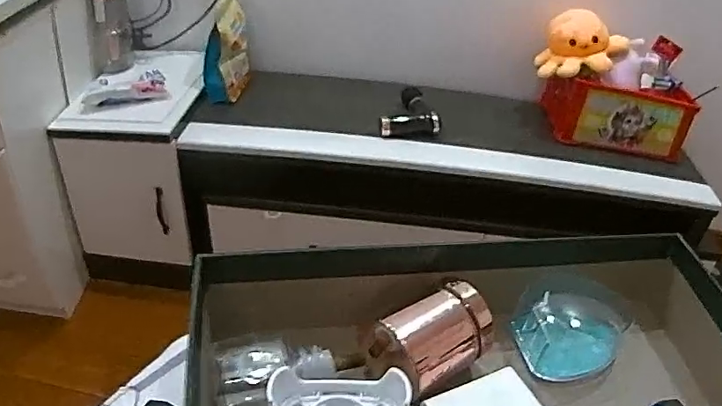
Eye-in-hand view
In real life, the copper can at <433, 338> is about 58mm long.
